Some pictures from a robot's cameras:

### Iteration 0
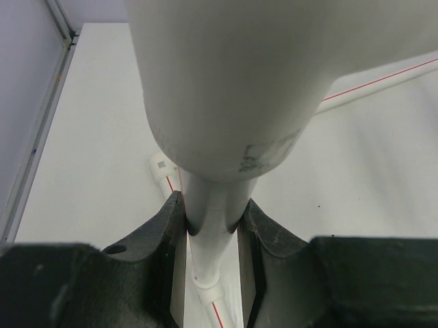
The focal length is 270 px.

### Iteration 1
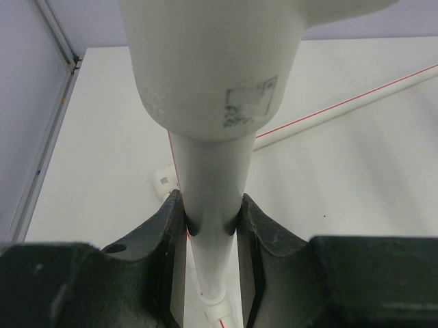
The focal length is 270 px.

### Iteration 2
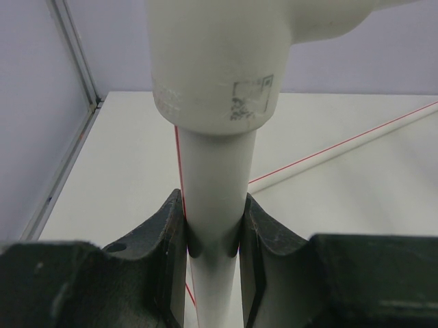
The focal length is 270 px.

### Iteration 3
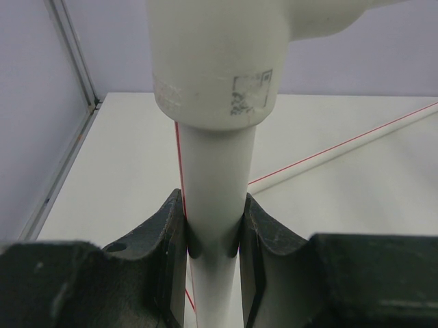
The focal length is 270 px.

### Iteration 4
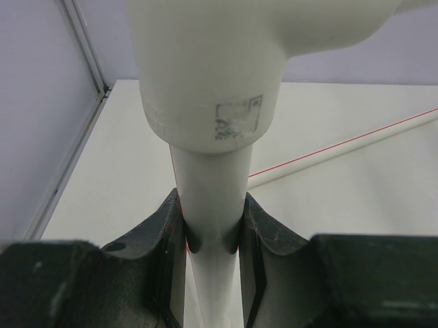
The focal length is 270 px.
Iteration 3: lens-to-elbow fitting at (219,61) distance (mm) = 59
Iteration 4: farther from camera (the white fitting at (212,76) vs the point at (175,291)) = point at (175,291)
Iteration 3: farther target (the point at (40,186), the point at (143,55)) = point at (143,55)
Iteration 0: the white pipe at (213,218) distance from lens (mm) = 111
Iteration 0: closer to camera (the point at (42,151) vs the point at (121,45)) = point at (42,151)
